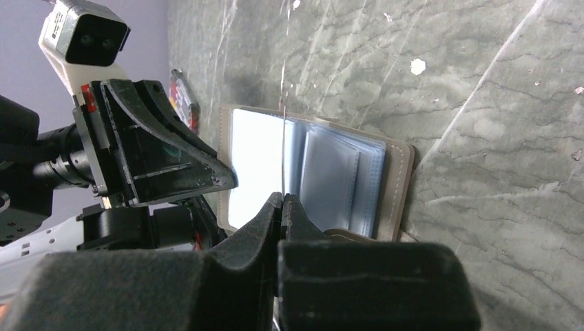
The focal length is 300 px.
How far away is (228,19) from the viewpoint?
311 millimetres

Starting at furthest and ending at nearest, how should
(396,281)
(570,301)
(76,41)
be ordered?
(76,41)
(570,301)
(396,281)

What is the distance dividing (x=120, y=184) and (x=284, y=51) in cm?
16.5

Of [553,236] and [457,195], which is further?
[457,195]

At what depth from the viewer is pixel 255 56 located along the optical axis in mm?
262

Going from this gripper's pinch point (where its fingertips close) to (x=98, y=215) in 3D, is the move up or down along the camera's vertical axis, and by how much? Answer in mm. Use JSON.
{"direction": "down", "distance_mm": 51}

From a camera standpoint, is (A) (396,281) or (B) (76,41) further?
(B) (76,41)

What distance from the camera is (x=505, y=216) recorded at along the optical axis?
102 mm

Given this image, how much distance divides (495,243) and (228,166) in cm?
17.8

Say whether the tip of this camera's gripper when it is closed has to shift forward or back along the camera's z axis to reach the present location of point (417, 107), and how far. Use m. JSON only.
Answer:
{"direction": "back", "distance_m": 0.021}

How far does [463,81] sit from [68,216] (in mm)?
775

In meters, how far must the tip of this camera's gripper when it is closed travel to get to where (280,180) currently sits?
0.05

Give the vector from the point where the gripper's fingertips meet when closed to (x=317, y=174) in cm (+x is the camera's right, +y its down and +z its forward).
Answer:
(1.8, -1.3, 2.5)

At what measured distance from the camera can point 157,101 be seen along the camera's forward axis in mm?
251

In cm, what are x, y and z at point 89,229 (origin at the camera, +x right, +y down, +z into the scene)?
(-27.3, 8.6, 38.9)

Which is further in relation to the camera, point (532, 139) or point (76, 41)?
point (76, 41)

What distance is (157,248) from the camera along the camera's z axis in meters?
0.43

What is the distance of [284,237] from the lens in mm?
91

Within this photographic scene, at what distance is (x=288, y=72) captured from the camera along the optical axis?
0.22 m

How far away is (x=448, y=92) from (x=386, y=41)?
0.04 meters

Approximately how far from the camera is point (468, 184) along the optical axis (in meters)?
0.11

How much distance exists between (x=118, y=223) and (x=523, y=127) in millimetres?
446

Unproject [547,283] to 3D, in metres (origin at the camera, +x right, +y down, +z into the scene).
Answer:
(0.079, 0.038, 0.093)

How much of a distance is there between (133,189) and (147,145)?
1.45 inches

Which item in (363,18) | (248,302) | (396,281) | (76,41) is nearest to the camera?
(396,281)

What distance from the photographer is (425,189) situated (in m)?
0.13

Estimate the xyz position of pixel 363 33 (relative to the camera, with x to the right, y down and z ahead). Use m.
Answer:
(0.034, -0.066, 0.152)
